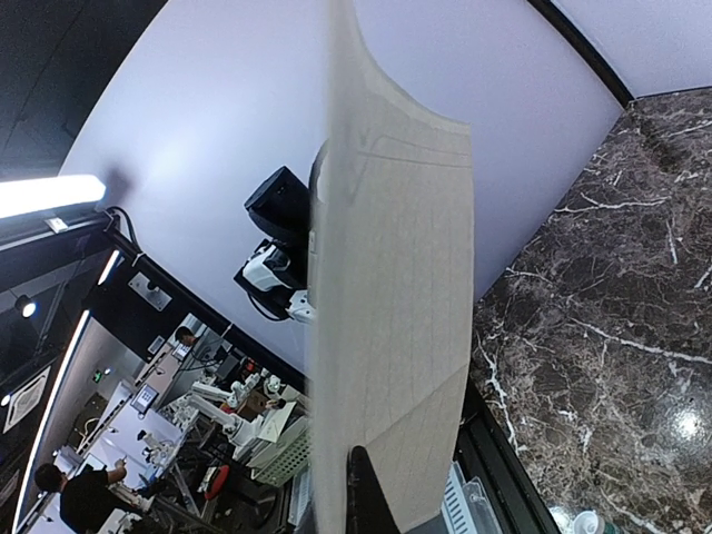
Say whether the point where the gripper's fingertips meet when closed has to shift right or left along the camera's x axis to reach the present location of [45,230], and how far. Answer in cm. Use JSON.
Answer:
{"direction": "left", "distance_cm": 50.9}

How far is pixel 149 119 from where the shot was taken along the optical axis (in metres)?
0.690

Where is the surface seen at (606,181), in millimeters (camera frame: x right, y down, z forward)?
(490, -161, 589)

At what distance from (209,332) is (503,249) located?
72.6 centimetres

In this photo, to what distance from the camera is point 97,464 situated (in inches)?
102.02

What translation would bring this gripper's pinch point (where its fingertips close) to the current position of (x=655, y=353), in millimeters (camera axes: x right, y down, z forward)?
(346, 43, 228)

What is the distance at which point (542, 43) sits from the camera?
673mm

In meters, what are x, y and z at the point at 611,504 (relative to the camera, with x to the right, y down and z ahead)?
(0.256, 0.228, 0.256)

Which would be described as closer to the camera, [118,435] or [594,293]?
[594,293]

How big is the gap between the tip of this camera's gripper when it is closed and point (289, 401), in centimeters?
93.5

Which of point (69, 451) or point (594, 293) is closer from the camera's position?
point (594, 293)

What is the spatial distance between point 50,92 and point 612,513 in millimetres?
3706

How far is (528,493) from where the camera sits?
351mm

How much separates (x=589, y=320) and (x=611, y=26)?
61.5cm

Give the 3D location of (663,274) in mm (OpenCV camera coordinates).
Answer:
(404, 8, 369)

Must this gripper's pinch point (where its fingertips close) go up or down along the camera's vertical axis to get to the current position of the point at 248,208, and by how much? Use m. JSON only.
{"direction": "up", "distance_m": 0.108}

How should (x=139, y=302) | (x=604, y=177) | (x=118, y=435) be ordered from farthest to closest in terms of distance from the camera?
(x=118, y=435)
(x=139, y=302)
(x=604, y=177)

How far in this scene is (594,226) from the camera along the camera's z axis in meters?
0.556

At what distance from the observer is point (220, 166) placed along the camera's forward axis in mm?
722

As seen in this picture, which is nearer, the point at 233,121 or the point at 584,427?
the point at 584,427

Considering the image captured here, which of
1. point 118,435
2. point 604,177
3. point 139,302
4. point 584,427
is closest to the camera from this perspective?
point 584,427

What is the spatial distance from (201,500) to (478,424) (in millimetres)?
3407

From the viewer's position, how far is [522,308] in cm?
60.6

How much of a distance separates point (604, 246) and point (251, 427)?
123.0 centimetres

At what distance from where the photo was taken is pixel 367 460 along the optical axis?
83mm

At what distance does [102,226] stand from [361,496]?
818 mm

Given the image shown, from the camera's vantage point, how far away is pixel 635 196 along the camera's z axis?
0.493 m
